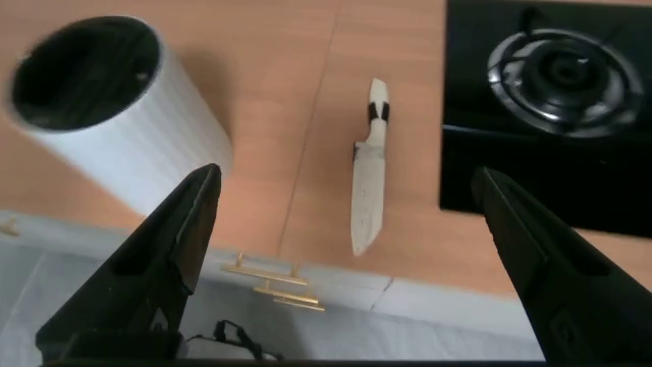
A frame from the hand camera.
what is distance of point <169, 62> to the camera
Maybe 33.5 cm.

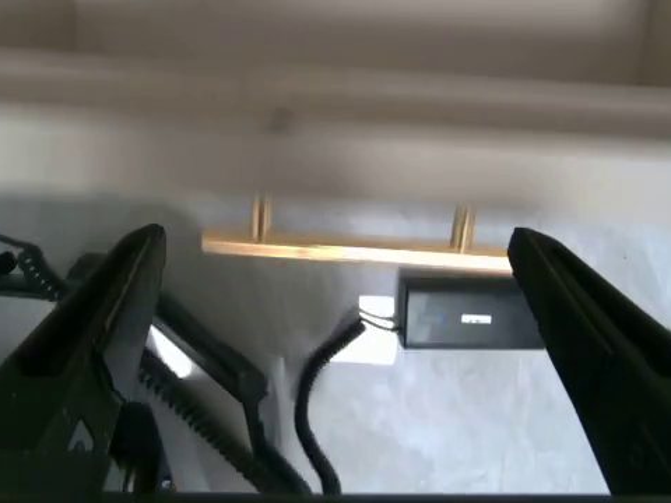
what is distance of point <438, 359> to the camera
Maybe 66.6 cm.

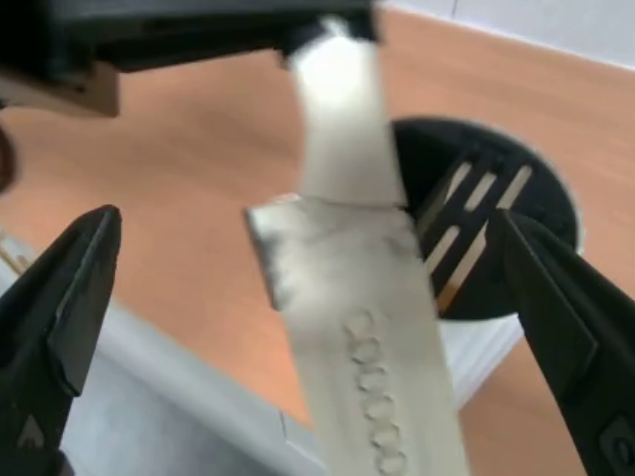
what is distance of point <139, 203> to the camera
Maybe 52.2 cm.

